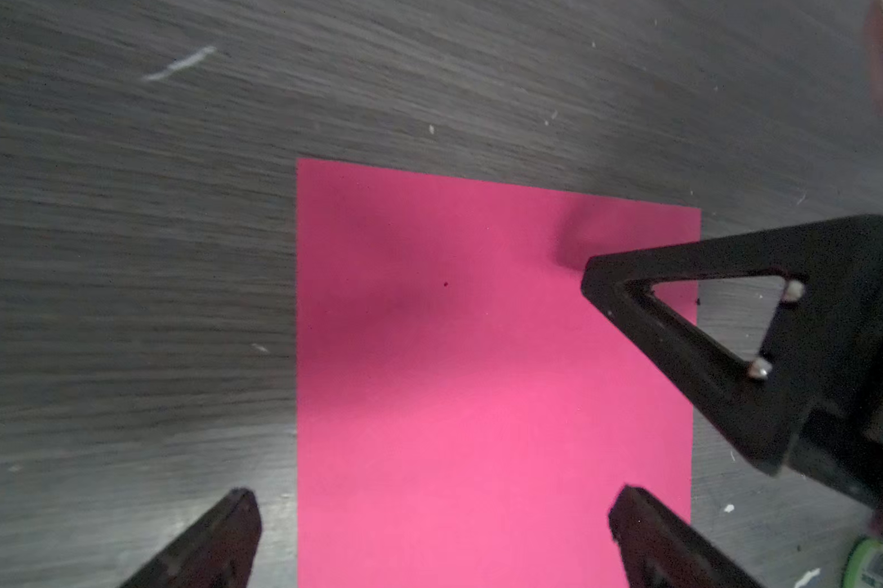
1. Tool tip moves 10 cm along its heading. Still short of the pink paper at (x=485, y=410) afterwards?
no
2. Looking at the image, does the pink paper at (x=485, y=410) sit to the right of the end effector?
yes
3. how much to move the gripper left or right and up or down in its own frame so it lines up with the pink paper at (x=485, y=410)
right: 2.4 cm, down: 2.4 cm
